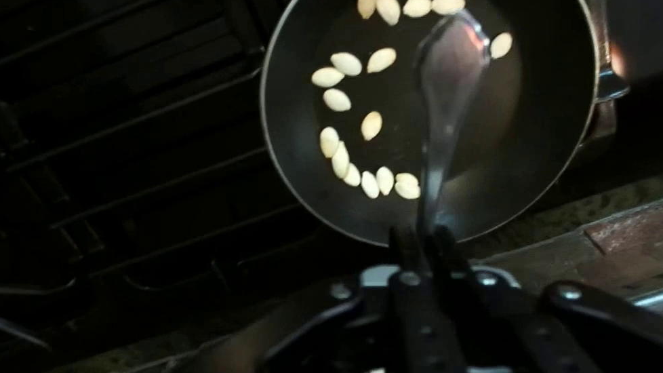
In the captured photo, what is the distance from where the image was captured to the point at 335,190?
34.7 centimetres

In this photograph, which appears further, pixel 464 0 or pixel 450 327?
pixel 464 0

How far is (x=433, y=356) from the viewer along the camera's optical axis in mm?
90

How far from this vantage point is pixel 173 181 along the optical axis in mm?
360

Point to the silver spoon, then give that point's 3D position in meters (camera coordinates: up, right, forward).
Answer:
(454, 76), at (0.031, 0.034, 0.141)

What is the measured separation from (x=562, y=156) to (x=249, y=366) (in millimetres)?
286

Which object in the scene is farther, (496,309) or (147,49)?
(147,49)

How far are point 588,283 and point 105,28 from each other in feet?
1.342

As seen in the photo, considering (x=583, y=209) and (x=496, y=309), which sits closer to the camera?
(x=496, y=309)

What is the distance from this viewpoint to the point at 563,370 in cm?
8.6

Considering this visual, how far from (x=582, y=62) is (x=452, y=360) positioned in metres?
0.268

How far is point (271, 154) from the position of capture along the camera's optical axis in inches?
12.07

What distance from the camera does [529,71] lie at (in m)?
0.326

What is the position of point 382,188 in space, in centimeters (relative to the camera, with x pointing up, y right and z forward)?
(-0.1, 3.7, 35.7)

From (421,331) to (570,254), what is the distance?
0.393m

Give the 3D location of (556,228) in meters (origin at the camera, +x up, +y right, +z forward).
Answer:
(-0.040, 0.209, 0.463)

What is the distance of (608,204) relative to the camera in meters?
0.453

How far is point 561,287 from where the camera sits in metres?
0.122
